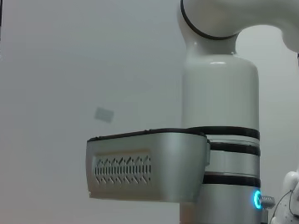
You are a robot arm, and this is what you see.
### Looking at this photo, what's the depth of point (296, 192) (m)?
1.84

### What depth would a depth sensor at the camera report for point (119, 63) (m)?
0.82

### How much farther from the viewer is point (296, 156) than point (75, 199) (m)?
1.62

### Which one is closer to the lens, point (295, 215) or point (279, 118), in this image?
point (295, 215)

### How far away does point (106, 218) sit from the point where this was shot (m)?
0.81

### So how far is point (119, 63) from point (296, 156) (m)?
1.80

